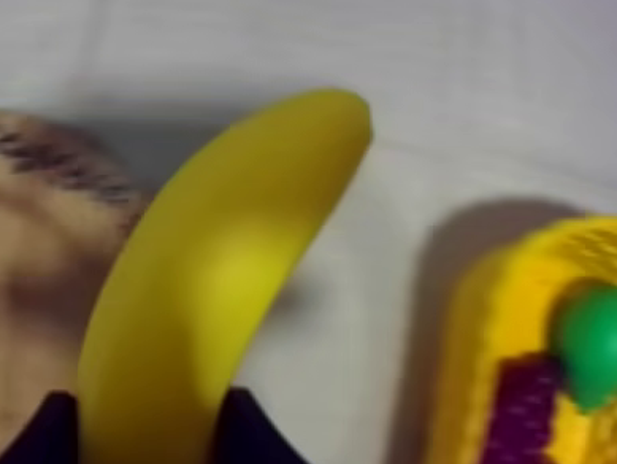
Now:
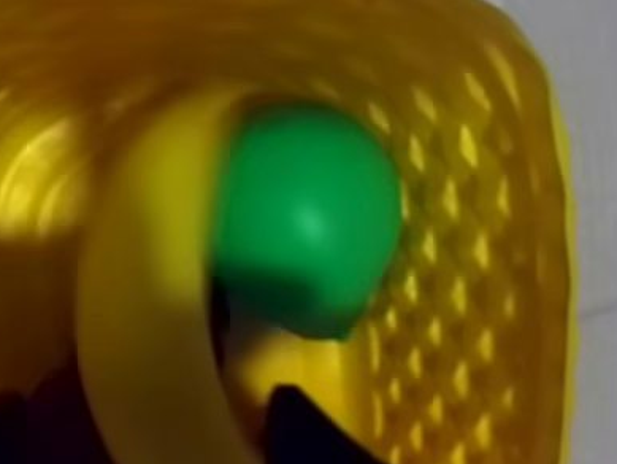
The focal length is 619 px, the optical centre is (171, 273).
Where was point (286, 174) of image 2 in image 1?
out of view
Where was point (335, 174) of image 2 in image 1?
out of view
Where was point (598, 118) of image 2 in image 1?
out of view
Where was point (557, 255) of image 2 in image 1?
out of view
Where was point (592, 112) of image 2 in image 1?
out of view
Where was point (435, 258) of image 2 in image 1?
out of view
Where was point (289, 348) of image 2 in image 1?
[566, 418]
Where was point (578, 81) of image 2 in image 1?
out of view
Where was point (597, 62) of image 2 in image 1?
out of view
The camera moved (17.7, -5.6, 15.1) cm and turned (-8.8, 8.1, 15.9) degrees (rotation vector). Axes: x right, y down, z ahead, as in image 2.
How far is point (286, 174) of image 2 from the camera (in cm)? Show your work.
Match in image 1: out of view, so can't triangulate
Depth by eye ≈ 16.3 cm
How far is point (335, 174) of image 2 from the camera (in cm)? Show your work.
Match in image 1: out of view, so can't triangulate
Depth by eye ≈ 16.3 cm
